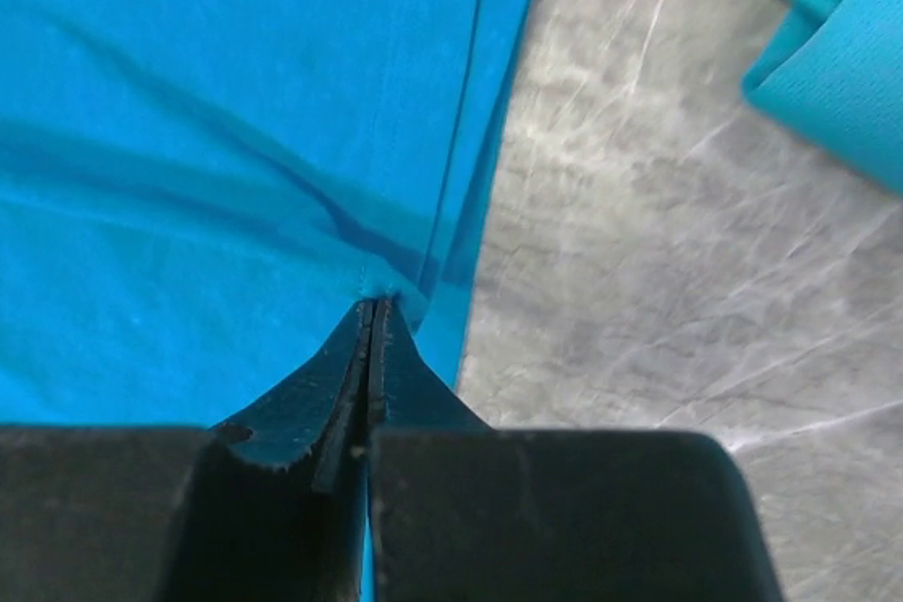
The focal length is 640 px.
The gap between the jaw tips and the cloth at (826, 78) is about 108 millimeters.
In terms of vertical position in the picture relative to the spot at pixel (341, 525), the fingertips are further up.
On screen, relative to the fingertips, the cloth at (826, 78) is higher.
